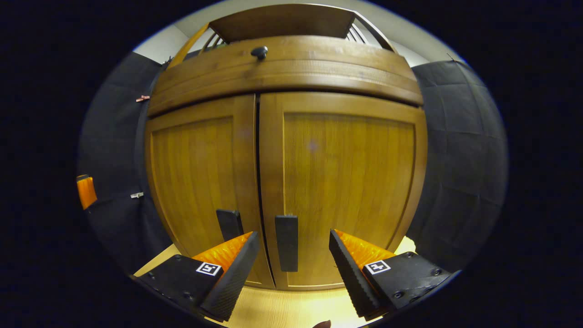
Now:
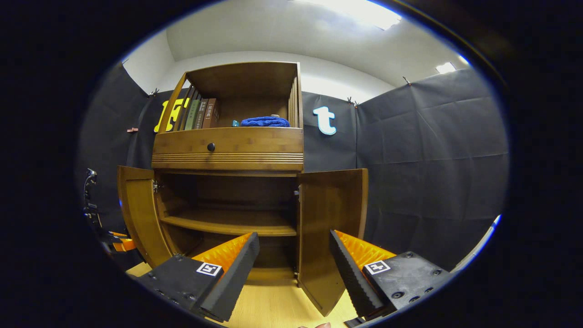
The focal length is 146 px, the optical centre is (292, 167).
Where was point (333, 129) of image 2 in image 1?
hidden
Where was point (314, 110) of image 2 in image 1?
hidden
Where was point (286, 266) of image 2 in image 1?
hidden
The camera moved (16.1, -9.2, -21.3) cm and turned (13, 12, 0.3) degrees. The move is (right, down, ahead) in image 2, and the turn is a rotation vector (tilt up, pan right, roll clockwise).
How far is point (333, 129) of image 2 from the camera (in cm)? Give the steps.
Same point in image 1: hidden, so can't triangulate
Estimated depth ≈ 117.0 cm
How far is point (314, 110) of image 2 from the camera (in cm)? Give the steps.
Same point in image 1: hidden, so can't triangulate
Estimated depth ≈ 115.7 cm
